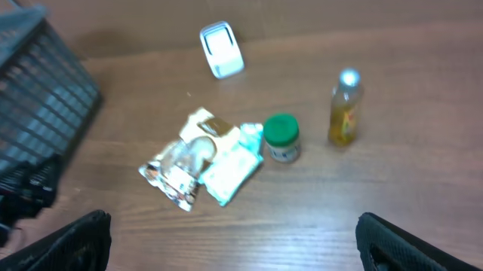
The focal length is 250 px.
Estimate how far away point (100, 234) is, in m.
0.09
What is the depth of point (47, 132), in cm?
58.9
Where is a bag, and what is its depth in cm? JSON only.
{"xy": [189, 162], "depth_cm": 52.9}
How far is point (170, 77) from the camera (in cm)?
75.8
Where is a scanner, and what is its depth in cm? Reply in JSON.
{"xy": [221, 49], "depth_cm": 65.7}
